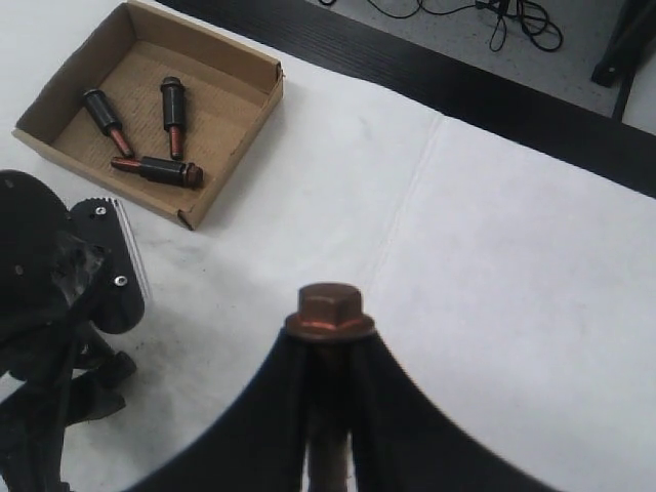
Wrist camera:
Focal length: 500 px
Question: Looking from the camera, how much further away is the surface at (403, 295) than the bolt at (328, 309)? Measure in centimetres. Roughly is fine.
Answer: Something like 28 centimeters.

Question: How much more distant from the viewpoint is the surface at (545, 22) than the surface at (357, 74)? Measure in centimetres. Roughly is fine.
Answer: 102 centimeters behind.

Question: I want to know how far the surface at (488, 38) is from the bolt at (328, 309). Measure in centimetres. Roughly is fine.
Answer: It comes to 153 centimeters.

Question: What's the z-distance of the surface at (37, 420) from the camera? Measure in centimetres. Roughly is fine.
Answer: It's 24 centimeters away.

Question: Is the surface at (494, 244) nearer the camera than the surface at (488, 38) is? Reply YES or NO.
Answer: YES

